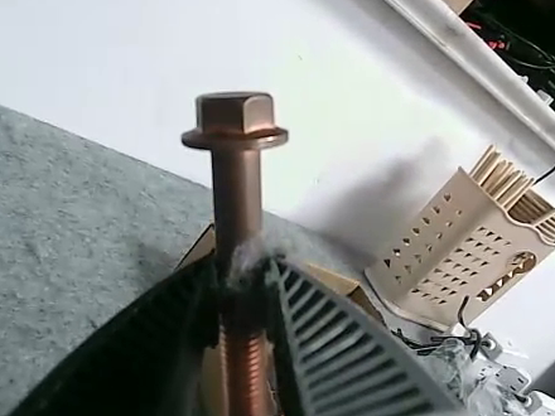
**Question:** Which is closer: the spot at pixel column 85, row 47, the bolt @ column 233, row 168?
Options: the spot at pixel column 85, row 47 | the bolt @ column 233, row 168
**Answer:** the bolt @ column 233, row 168

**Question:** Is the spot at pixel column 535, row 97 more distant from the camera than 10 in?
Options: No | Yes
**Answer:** Yes

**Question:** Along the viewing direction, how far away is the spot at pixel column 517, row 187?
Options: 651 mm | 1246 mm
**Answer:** 651 mm

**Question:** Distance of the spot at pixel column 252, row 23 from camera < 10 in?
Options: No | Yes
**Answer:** No

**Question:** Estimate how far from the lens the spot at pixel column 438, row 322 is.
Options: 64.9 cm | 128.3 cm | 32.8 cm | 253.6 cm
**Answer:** 64.9 cm

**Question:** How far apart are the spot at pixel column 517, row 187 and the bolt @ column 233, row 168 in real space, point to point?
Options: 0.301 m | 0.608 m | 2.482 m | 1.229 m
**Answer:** 0.608 m

